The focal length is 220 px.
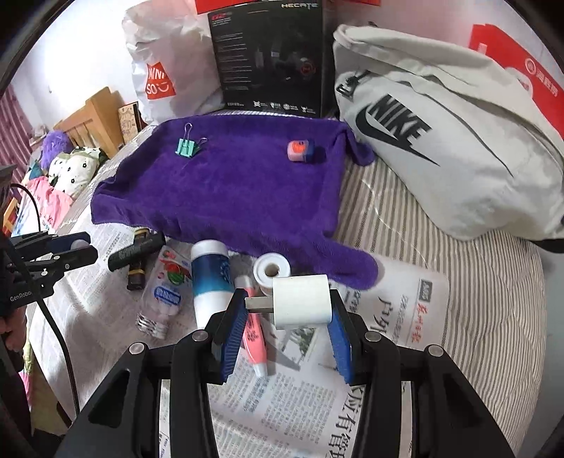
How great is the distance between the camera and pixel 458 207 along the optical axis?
0.559 ft

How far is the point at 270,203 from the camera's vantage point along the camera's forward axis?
0.768ft

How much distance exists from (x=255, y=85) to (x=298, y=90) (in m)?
0.09

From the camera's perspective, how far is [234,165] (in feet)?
0.90

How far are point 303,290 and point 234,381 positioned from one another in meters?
0.11

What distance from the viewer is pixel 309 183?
0.25m

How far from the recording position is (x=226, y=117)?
302mm

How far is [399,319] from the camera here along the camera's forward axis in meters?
0.16

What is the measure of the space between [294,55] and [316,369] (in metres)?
0.41

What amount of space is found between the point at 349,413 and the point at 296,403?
0.04 metres

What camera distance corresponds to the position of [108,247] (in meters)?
0.22

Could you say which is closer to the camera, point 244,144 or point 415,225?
point 415,225

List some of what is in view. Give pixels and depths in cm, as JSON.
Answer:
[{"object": "white roll", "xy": [271, 271], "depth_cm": 17.0}, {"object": "white plug adapter", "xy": [301, 303], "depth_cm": 9.7}, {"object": "striped bedsheet", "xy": [458, 282], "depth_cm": 17.4}, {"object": "pink tube", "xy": [254, 342], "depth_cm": 15.2}]

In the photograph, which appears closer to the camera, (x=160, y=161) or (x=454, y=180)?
(x=454, y=180)

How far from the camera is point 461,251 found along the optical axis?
19.5 cm

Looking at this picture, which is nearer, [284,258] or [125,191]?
[284,258]

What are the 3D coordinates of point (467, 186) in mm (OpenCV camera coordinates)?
(172, -50, 148)

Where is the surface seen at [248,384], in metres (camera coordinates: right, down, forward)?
(-0.030, 0.114, 0.142)
